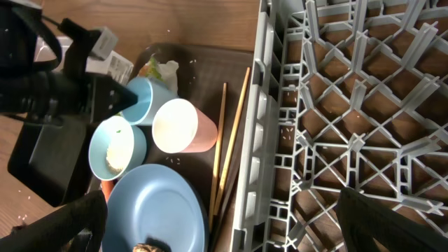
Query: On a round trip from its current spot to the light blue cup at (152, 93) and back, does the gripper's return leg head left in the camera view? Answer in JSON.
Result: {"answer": "no"}
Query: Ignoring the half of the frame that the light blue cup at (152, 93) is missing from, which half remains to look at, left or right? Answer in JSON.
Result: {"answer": "left"}
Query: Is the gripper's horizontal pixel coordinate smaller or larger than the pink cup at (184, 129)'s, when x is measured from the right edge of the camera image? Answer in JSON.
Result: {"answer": "smaller"}
